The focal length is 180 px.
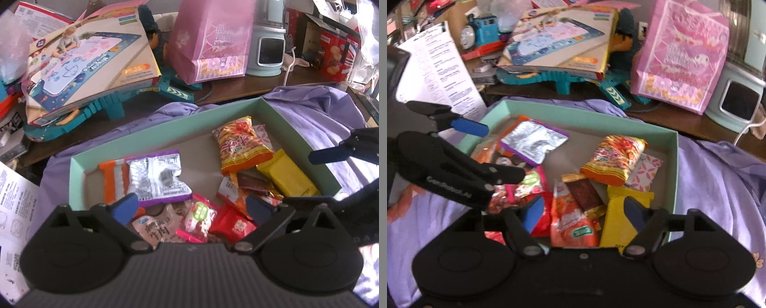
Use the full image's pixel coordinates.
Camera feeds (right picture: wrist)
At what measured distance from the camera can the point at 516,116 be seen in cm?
40.4

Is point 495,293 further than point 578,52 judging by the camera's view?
No

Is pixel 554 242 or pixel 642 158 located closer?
pixel 554 242

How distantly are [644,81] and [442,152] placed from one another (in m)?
0.400

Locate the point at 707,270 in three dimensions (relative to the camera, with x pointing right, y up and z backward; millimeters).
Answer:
(40, -37, -38)

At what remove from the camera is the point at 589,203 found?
240mm

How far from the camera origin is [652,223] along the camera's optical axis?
0.248ft

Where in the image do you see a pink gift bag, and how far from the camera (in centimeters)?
(681,54), 28.1 centimeters

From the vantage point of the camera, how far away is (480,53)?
1.487 ft

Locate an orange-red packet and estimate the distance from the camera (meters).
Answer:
[569, 220], 0.224 meters

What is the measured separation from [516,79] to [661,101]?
405mm

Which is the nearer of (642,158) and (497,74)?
(642,158)

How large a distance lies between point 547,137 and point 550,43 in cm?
27.7

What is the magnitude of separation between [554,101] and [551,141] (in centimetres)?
16.2

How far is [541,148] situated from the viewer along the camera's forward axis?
306 millimetres

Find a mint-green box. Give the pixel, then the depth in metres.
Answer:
(590, 114), 0.322 metres

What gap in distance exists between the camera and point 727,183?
0.874 ft

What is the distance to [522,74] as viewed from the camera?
0.461m

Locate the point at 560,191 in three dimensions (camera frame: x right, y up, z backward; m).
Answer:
(-0.033, -0.049, -0.256)

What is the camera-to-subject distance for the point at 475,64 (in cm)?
59.9

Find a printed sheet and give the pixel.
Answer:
(439, 70)
